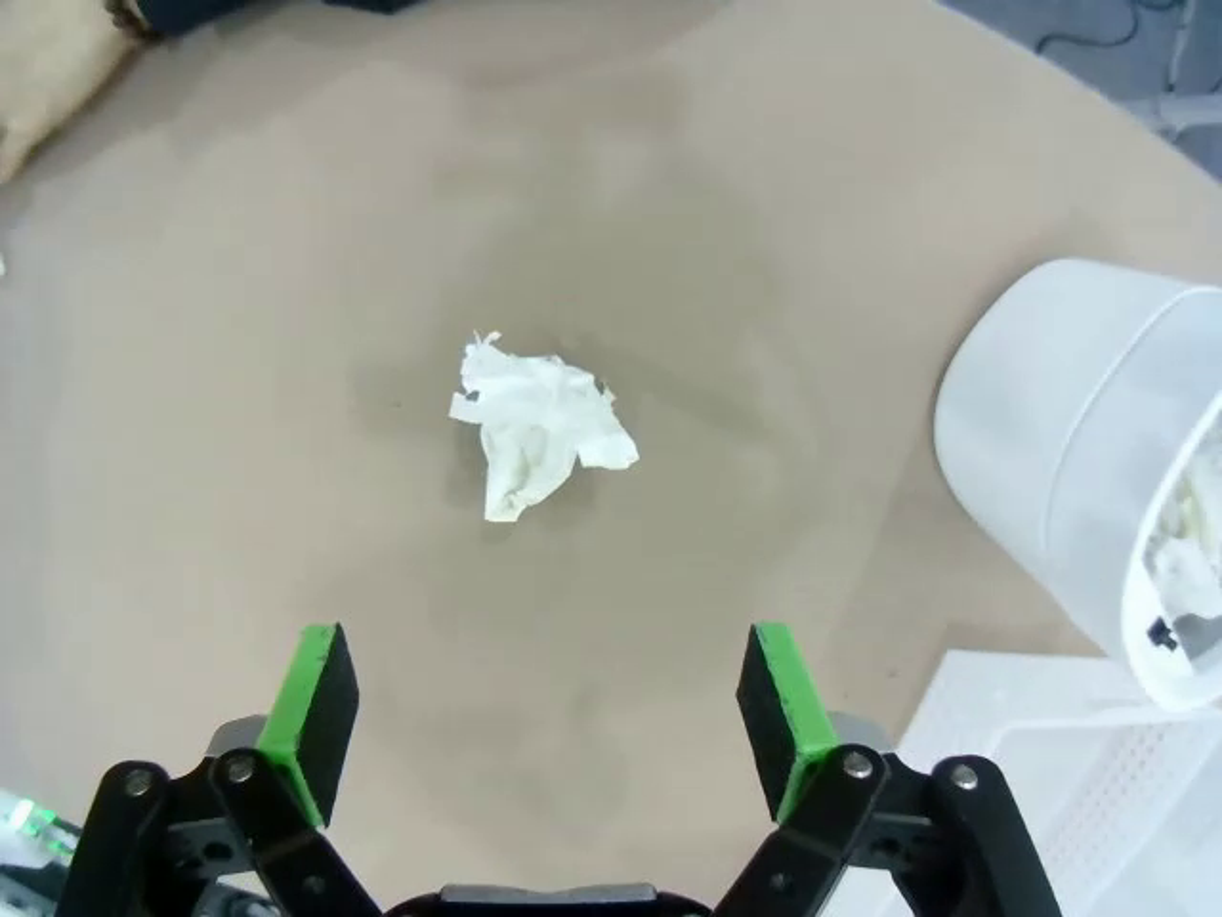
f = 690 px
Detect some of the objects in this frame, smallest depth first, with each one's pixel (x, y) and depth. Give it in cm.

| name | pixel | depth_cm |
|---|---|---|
| white trash bin | [1070, 413] | 18.8 |
| crumpled white tissue | [537, 417] | 24.2 |
| white plastic basket | [1117, 793] | 33.8 |

